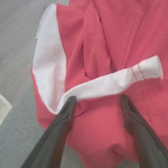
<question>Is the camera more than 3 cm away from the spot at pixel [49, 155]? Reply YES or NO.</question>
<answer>YES.</answer>
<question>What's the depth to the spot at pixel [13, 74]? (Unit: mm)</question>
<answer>~612 mm.</answer>
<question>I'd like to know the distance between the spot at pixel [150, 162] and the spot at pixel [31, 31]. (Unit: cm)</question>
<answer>~84.9 cm.</answer>
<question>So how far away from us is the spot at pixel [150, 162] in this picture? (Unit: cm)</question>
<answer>~5.0 cm.</answer>
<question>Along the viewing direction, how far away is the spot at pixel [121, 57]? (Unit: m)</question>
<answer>~0.103 m.</answer>
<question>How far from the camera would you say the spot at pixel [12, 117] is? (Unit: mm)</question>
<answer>~145 mm.</answer>
